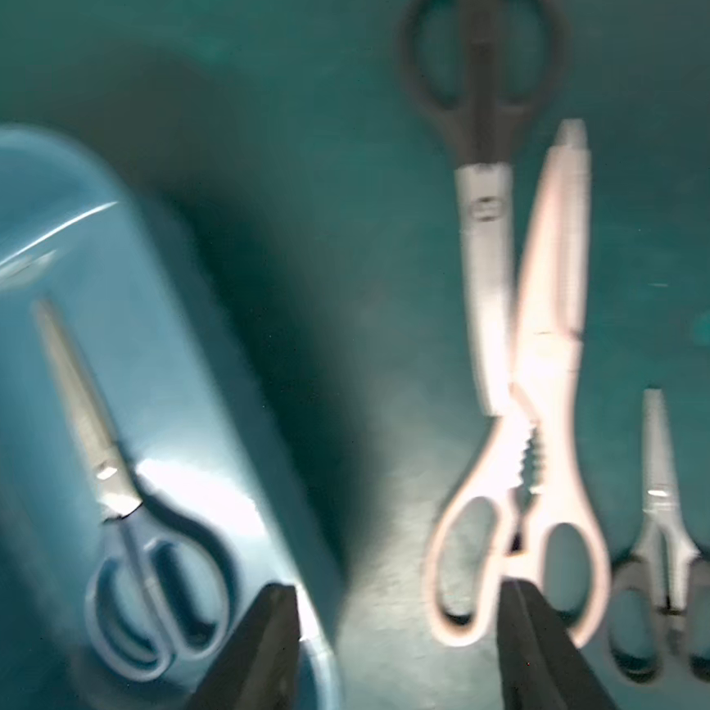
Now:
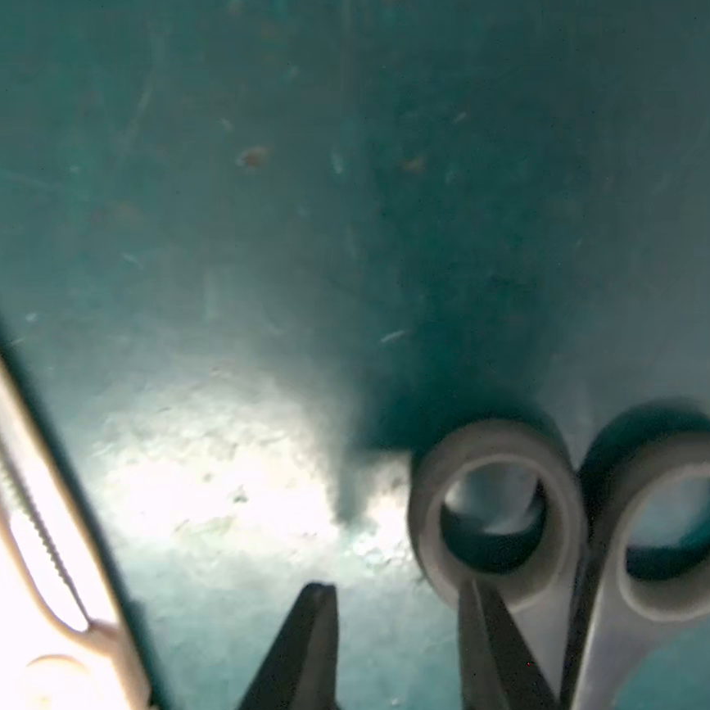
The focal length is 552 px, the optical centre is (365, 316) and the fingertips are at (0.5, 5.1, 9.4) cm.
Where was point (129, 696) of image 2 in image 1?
[570, 370]
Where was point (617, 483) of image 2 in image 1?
out of view
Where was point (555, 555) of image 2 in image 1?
out of view
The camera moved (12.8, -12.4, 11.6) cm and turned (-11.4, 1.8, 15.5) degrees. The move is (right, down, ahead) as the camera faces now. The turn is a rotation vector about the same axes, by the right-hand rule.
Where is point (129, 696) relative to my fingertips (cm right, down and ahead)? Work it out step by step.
In image 1: (570, 370)
Lens distortion: small
Corrected for the turn = (570, 370) rotated by (11.4, -1.8, -15.5) degrees = (545, 207)
Disparity in y = 207 - 696 = -489 px
Pixels from centre = 207 - 316 = -109 px
Depth = (focal length * move down - pixels from centre * move ahead) / disparity = (552 * (-12.4) - (-109) * 11.6) / (-489) = (-6844.8 - (-1264.4)) / (-489) = -5580.4 / (-489) = 11.4 cm
Right of the camera ≈ -4.9 cm
Down from the camera ≈ 7.3 cm
Offset = (right, down, depth) - fingertips = (-4.9, 7.3, 11.4) - (0.5, 5.1, 9.4) = (-5.4, 2.2, 2.0) cm
Between the fingers? no
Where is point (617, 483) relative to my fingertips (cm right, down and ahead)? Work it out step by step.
In image 1: out of view, so can't triangulate
Depth ≈ 10.0 cm
Right of the camera ≈ 4.6 cm
Down from the camera ≈ 2.8 cm
Offset = (right, down, depth) - fingertips = (4.6, 2.8, 10.0) - (0.5, 5.1, 9.4) = (4.1, -2.3, 0.6) cm
Between the fingers? no
